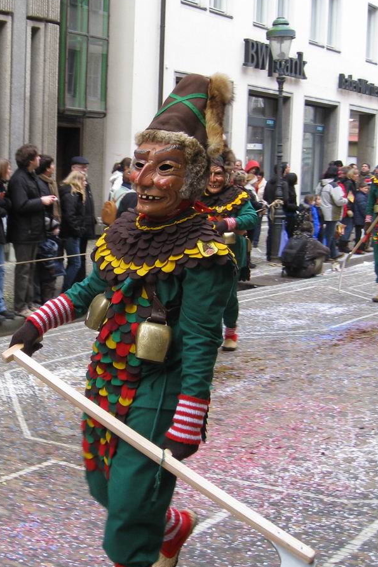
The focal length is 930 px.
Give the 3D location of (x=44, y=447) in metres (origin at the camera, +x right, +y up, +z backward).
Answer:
(-0.89, -1.02, -5.76)

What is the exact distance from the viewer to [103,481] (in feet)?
11.6

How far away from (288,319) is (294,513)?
243 inches

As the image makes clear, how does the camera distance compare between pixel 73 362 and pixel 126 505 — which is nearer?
pixel 126 505

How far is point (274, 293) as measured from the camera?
43.1 feet

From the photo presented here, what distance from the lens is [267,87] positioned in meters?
23.3

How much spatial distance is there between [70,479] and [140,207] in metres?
2.18

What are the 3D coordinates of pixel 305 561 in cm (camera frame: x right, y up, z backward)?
(37, -89, -298)

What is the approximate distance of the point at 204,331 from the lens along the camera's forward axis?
3.28 m

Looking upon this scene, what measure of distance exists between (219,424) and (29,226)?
14.8 ft

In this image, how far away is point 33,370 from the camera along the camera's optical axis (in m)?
3.31

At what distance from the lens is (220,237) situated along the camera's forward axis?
3.51m

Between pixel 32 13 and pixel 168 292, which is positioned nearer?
pixel 168 292

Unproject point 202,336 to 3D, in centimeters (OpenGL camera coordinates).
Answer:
(5, -19, -328)

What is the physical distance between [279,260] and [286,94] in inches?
348

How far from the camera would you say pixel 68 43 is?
17.1m

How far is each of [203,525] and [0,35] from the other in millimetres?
11901

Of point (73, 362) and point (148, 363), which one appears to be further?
point (73, 362)

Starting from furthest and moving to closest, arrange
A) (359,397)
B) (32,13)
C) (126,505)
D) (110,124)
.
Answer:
(110,124) → (32,13) → (359,397) → (126,505)

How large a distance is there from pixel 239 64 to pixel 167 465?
775 inches

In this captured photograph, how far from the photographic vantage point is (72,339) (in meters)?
9.26

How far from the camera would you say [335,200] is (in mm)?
17102

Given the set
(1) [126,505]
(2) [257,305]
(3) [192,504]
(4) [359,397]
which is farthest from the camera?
(2) [257,305]
